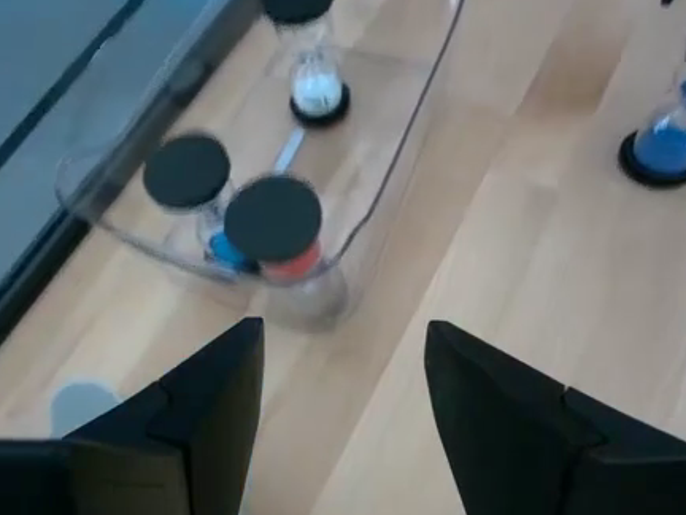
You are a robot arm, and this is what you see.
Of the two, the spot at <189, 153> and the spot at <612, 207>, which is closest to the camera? The spot at <189, 153>
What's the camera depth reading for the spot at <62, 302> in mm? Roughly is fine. 348 mm
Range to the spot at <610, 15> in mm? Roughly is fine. 406 mm
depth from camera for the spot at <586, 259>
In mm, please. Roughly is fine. 323 mm
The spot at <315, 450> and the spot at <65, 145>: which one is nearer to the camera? The spot at <315, 450>
